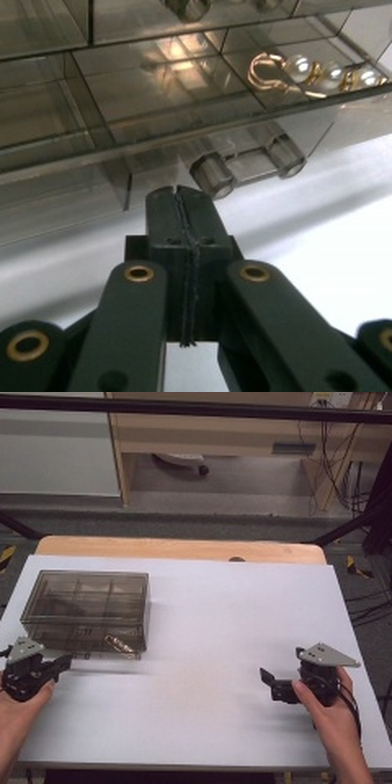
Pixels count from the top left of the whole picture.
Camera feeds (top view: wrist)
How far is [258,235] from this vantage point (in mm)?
161

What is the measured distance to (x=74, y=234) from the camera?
13.9 cm

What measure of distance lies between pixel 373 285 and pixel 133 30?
0.458 ft

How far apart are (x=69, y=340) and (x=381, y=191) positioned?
0.179 m

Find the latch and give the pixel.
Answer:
(245, 162)

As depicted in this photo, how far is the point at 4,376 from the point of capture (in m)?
0.047

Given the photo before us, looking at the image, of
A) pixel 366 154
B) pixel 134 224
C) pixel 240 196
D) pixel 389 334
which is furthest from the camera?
pixel 366 154

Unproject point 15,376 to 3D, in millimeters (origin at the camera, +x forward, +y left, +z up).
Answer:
(47, 26, -26)

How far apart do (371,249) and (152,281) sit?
13.4 centimetres

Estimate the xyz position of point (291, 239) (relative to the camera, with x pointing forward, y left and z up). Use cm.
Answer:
(16.4, -4.1, -1.9)

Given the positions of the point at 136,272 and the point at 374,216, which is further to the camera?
the point at 374,216

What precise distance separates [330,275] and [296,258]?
0.59 inches

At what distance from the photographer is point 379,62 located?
0.190m

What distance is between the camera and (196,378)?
0.122 m

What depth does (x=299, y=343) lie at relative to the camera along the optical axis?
57 millimetres

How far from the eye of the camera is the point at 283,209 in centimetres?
17.2

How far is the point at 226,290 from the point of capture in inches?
2.92

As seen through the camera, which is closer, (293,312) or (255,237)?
(293,312)
